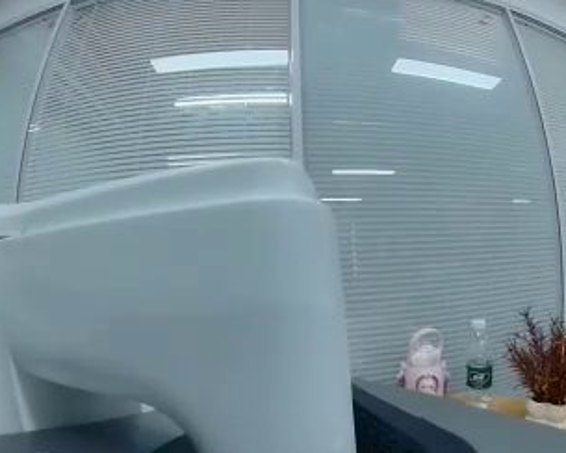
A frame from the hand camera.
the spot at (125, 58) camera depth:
92.4 cm
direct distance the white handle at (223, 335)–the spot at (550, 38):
196.5 cm
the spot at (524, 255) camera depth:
81.1 cm
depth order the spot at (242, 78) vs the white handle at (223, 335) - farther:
The spot at (242, 78)
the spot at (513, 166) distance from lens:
85.3 cm
